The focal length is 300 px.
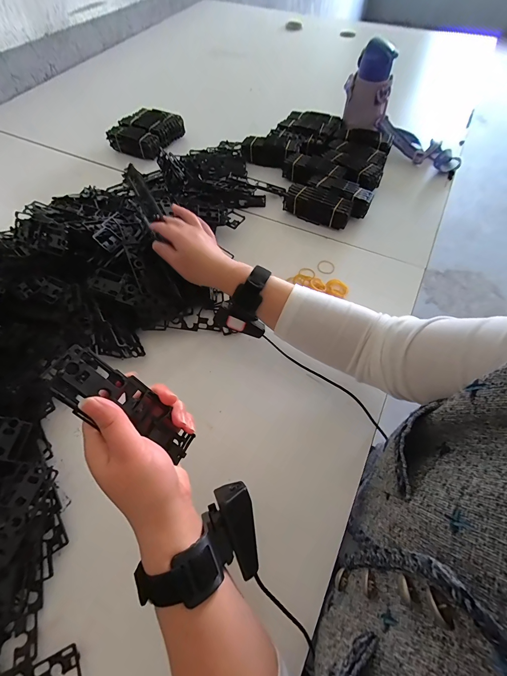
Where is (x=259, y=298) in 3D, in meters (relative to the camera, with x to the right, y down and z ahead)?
(0.008, -0.049, 0.366)

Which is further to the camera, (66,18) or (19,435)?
(66,18)

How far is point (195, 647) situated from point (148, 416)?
0.525 ft

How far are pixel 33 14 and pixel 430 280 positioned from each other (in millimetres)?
1798

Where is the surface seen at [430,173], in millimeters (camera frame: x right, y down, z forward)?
(414, -385, 696)

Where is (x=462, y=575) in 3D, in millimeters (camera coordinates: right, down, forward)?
(132, 150, 188)

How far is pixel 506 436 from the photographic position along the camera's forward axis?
0.678 feet

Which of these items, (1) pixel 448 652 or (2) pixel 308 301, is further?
(2) pixel 308 301

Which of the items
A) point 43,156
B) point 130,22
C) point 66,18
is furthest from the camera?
point 130,22

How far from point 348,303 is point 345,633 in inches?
12.08

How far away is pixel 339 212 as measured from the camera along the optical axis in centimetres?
54.0

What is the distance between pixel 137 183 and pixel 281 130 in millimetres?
448

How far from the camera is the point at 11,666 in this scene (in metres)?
0.27

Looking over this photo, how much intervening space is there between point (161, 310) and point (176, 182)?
338 millimetres

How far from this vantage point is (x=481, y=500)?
0.627 ft

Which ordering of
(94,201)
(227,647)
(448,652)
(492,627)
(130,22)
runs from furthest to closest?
(130,22) > (94,201) > (227,647) > (448,652) > (492,627)

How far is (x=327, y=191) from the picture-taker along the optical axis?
567 millimetres

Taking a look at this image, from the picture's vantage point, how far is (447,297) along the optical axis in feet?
4.84

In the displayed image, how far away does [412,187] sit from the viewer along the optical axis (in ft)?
2.24

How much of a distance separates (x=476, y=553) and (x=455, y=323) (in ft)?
0.60

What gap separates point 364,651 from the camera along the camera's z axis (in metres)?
0.20

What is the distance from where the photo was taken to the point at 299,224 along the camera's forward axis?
0.59 m

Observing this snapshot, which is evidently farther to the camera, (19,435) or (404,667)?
(19,435)
